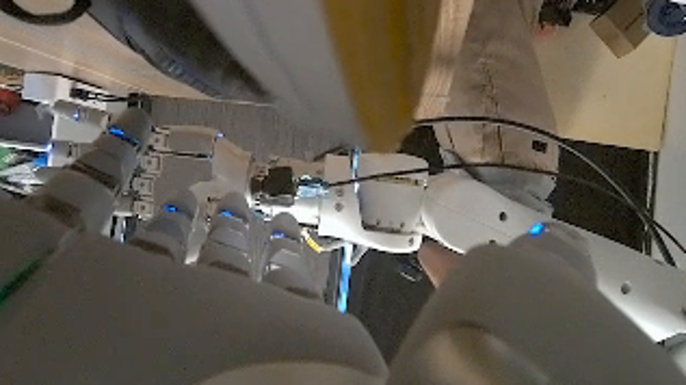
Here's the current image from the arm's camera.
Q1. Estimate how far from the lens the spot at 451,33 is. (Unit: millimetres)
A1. 366 millimetres.

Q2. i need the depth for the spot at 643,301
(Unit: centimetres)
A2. 46.6 centimetres.

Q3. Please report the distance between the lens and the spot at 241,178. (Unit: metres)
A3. 0.507 metres.

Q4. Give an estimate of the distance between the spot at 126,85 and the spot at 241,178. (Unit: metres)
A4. 0.438 metres.

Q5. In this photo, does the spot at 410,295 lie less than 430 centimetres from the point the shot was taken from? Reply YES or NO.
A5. YES.

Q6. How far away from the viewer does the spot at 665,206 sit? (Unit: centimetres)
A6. 158.3 centimetres.

